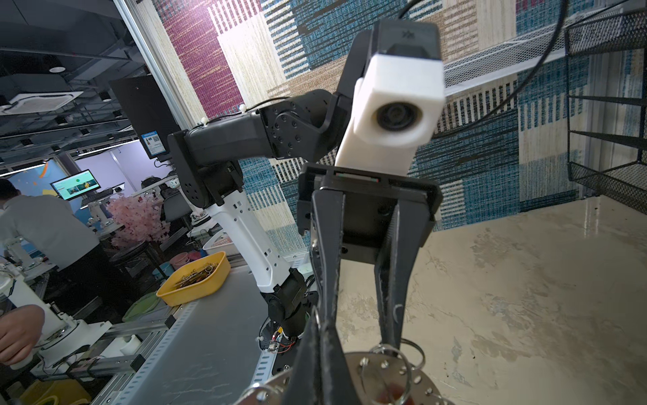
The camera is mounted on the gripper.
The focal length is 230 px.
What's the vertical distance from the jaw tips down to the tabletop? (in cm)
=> The tips are 34.6 centimetres up.
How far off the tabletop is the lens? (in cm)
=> It's 42.3 centimetres up.
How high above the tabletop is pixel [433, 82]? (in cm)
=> Its height is 41.3 centimetres.
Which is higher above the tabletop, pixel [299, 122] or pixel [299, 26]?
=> It's pixel [299, 26].
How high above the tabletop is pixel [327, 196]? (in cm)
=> Its height is 36.9 centimetres.
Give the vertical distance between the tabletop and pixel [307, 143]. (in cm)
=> It's 39.0 centimetres up.
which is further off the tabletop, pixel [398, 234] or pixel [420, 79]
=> Pixel [420, 79] is higher.
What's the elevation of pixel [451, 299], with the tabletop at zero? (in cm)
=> Its height is 0.0 centimetres.
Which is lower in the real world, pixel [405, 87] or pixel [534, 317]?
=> It's pixel [534, 317].
